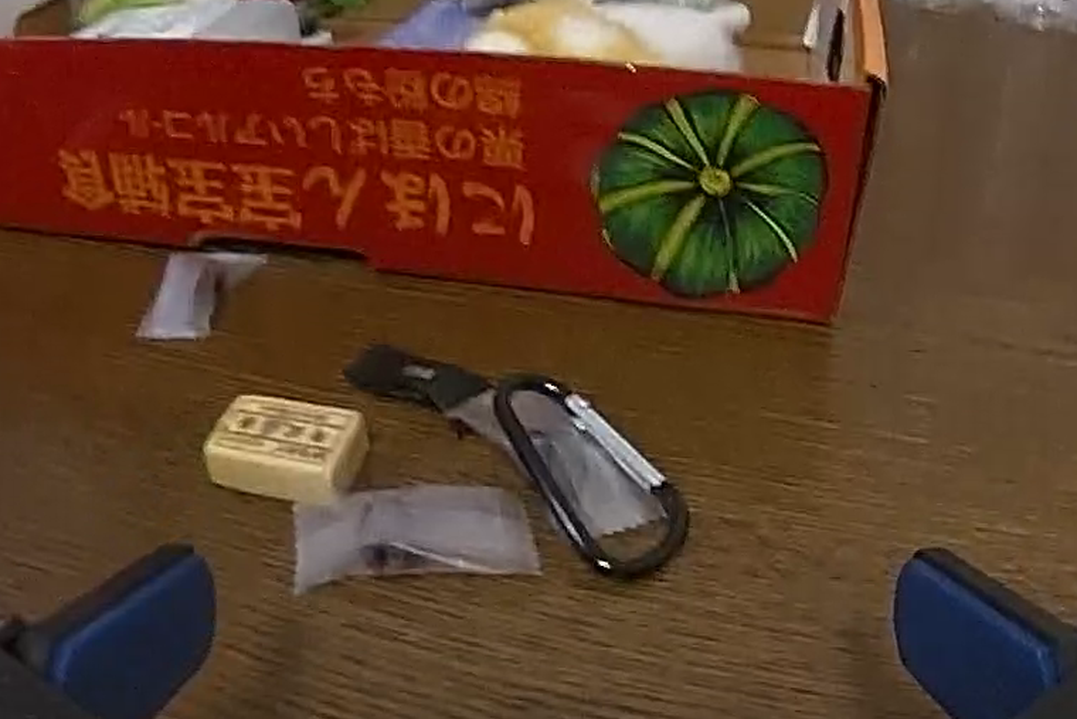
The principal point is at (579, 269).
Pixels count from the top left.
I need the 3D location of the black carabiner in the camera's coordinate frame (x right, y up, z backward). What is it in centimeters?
(0.2, -2.1, -23.2)
